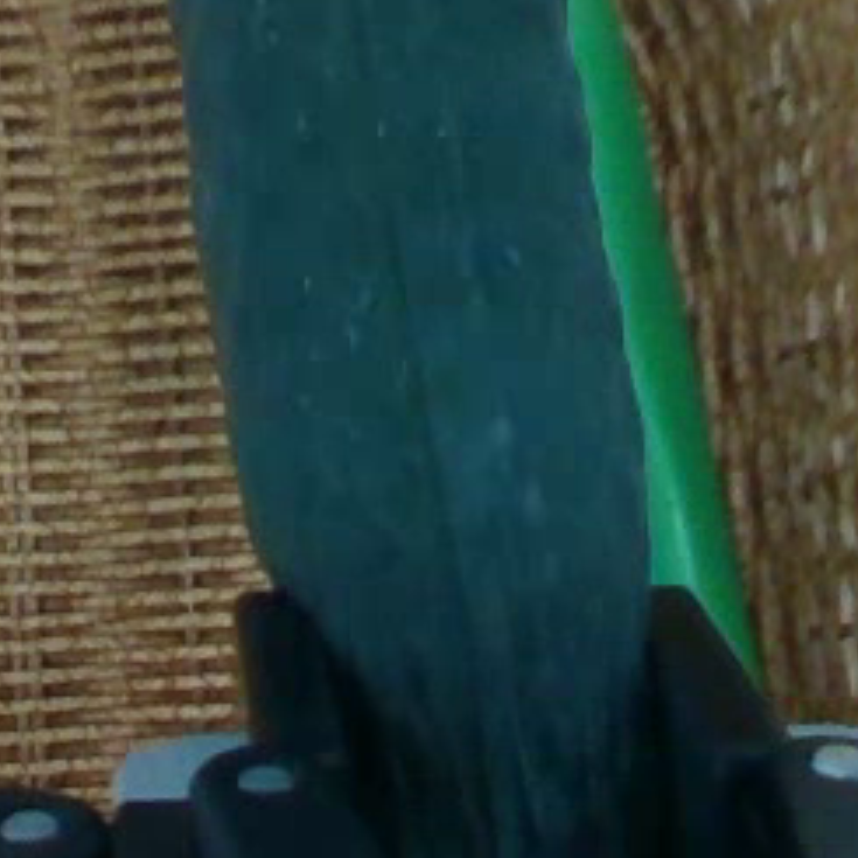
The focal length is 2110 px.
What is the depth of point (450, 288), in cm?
17.6
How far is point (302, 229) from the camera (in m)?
0.181
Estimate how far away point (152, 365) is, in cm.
34.3
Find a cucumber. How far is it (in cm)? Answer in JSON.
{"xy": [404, 264], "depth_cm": 17.7}
